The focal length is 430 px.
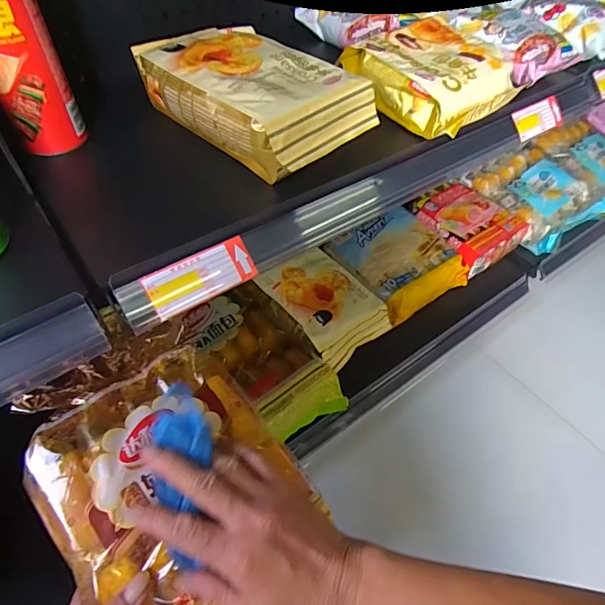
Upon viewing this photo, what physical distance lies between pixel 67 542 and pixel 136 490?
2.54 inches

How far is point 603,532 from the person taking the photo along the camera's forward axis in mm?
625

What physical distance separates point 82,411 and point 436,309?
2.337 feet

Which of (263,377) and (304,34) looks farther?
(304,34)

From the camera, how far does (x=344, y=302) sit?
2.191 feet

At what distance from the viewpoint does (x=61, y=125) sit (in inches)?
17.30

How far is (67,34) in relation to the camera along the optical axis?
0.50 metres

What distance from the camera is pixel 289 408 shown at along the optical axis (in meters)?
0.57

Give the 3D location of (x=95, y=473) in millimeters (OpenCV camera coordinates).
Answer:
(-155, 128, 325)

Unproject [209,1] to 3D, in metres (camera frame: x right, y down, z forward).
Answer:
(-0.122, -0.397, 0.570)

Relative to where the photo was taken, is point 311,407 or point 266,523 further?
point 311,407

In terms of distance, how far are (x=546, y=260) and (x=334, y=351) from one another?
487 millimetres

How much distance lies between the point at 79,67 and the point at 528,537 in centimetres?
88.9

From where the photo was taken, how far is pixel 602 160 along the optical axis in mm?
900

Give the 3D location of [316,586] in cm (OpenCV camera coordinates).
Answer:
(1.0, 19.2, 29.4)

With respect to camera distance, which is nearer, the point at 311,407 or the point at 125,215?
the point at 125,215

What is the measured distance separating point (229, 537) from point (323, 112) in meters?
0.37

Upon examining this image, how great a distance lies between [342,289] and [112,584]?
0.48m

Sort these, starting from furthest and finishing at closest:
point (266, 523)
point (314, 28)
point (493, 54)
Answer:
point (314, 28)
point (493, 54)
point (266, 523)

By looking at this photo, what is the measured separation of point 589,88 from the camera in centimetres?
61.1

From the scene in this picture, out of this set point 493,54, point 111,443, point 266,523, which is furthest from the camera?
point 493,54

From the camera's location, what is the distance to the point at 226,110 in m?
0.42

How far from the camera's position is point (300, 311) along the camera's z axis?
25.54 inches
